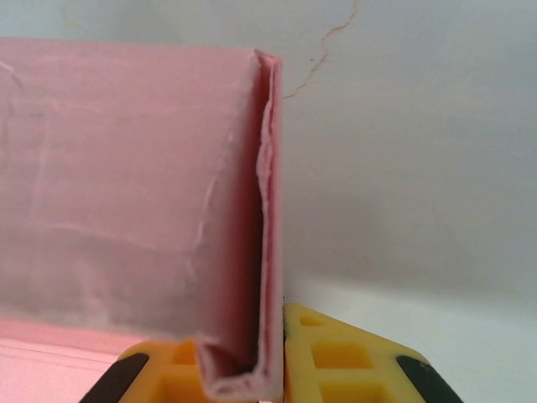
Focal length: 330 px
lateral correction for the thin crack at <336, 29>	Right
the thin crack at <336, 29> forward offset from the fingertips along the gripper's pointing direction	3.5 inches
